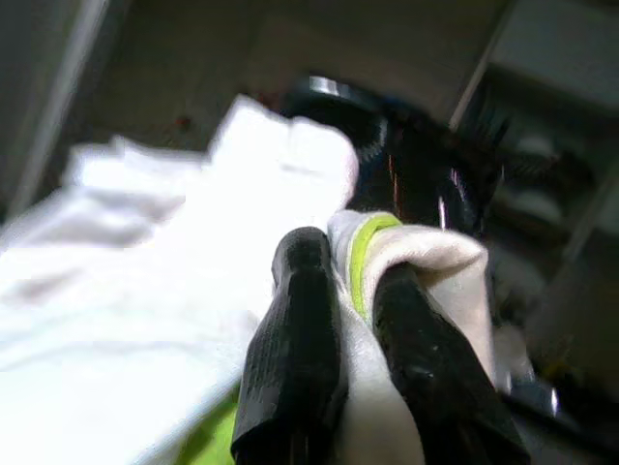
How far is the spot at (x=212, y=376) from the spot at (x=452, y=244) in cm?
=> 5.2 centimeters
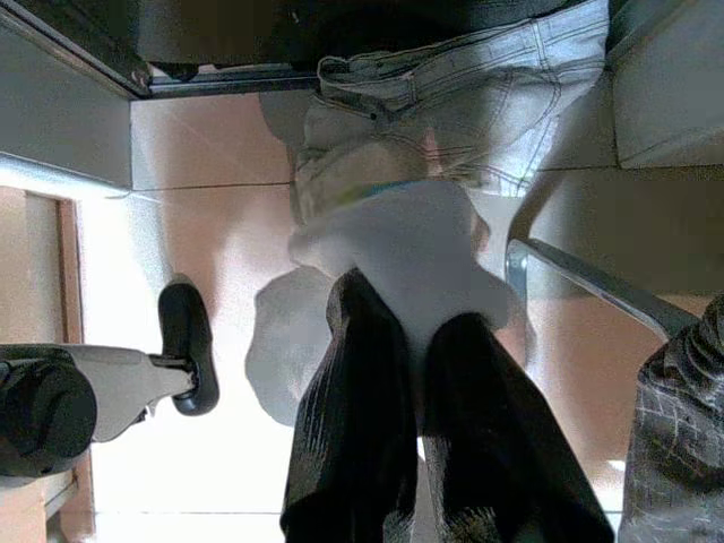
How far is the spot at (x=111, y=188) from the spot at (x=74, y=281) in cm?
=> 15.8 centimeters
